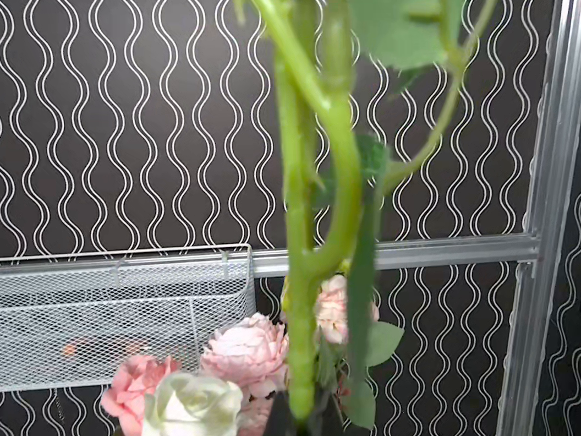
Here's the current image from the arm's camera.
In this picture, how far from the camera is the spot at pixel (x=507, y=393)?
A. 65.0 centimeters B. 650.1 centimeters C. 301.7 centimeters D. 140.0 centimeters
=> A
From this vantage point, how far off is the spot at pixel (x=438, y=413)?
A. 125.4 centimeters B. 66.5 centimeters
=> B
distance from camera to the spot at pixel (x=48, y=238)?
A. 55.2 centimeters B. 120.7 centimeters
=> A
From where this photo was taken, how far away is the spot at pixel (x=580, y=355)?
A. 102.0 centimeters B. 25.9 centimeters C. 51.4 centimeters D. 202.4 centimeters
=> C
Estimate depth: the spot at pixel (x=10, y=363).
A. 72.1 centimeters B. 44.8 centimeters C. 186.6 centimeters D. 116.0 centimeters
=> B
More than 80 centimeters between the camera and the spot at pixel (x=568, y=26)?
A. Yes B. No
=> B
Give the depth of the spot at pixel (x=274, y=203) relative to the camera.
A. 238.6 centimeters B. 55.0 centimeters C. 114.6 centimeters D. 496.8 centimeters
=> B
